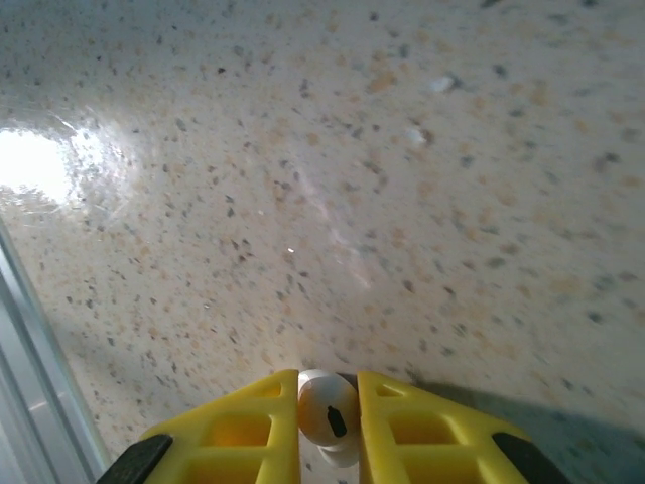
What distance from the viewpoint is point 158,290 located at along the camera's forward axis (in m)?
0.127

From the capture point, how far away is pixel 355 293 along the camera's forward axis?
0.093 meters

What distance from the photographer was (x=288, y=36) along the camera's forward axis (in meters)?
0.092

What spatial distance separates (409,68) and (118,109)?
93mm

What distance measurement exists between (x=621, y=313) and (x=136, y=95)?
13.3 centimetres

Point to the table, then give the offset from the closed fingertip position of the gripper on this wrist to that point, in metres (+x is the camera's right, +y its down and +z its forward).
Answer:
(403, 202), offset (0.016, -0.044, -0.008)

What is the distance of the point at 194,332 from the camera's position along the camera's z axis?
0.399 ft

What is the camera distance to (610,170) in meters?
0.067

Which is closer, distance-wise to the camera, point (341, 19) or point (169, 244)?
point (341, 19)

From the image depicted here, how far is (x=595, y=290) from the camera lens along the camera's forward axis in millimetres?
70

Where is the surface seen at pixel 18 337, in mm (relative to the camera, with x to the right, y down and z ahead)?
(-139, 41, 177)

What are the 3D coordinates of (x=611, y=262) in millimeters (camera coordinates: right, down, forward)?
(51, 3, 69)

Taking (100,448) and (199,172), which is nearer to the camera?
(199,172)

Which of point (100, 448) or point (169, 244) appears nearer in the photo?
point (169, 244)

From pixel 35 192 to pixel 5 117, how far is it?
3.3 centimetres

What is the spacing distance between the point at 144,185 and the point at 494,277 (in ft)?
0.339

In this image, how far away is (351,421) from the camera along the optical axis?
0.291 ft

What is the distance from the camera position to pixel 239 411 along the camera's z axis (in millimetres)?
71
